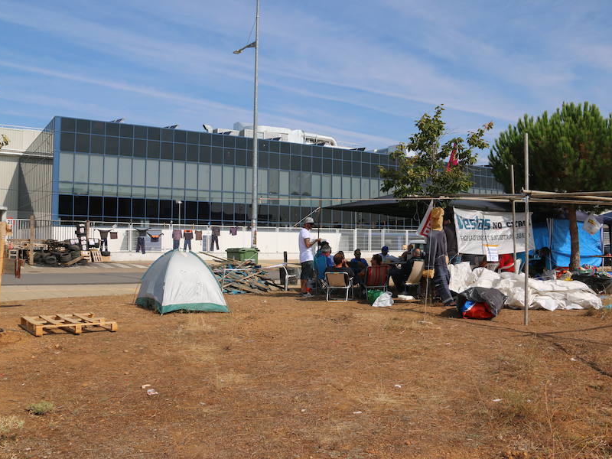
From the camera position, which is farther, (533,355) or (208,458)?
(533,355)

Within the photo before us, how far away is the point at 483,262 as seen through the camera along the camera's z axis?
1376 cm

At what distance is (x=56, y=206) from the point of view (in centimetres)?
3935

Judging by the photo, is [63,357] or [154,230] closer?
[63,357]

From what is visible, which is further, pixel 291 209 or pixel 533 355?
pixel 291 209

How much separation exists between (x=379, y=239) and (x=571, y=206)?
19767 millimetres

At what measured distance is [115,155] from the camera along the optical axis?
1621 inches

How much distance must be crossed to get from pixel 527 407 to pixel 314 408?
6.08 feet

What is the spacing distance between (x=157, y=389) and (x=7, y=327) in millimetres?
4470

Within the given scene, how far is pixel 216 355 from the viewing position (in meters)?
7.33

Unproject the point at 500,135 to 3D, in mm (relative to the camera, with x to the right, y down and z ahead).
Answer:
(6702, -3253, 19420)

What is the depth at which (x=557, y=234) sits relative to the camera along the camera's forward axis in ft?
60.4

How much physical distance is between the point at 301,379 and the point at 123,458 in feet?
8.27

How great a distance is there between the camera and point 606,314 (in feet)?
33.5

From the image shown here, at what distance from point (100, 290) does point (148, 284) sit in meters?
4.38

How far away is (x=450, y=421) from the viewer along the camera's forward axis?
15.8 ft

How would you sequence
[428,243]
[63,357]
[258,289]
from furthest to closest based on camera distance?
[258,289] → [428,243] → [63,357]

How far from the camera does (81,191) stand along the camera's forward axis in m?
40.2

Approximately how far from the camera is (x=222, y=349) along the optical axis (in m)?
7.71

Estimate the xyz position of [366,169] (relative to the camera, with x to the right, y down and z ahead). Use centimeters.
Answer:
(544, -544, 5089)

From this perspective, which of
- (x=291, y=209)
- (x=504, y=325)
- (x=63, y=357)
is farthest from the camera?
(x=291, y=209)

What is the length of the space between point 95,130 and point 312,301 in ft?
107

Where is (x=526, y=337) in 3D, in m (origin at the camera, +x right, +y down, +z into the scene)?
(3.30, 1.62, 8.45)
